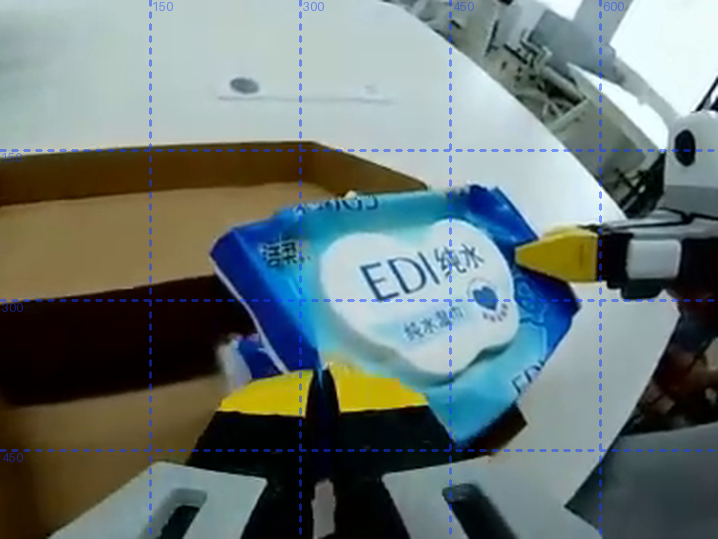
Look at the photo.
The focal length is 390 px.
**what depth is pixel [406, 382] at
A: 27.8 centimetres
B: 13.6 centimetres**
B

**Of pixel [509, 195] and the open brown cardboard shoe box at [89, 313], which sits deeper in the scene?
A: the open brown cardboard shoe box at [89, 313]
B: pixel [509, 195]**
B

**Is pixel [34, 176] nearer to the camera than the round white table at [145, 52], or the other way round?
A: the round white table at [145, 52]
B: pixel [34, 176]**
B

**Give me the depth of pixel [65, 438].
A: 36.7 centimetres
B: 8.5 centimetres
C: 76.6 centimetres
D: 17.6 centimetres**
D

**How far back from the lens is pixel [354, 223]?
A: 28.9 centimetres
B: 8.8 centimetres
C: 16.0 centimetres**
C

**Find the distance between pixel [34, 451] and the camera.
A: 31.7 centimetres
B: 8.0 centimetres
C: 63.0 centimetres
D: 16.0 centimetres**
D

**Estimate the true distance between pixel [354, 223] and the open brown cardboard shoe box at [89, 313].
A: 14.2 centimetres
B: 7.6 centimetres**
A

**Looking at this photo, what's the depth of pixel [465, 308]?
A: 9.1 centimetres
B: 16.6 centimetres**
B

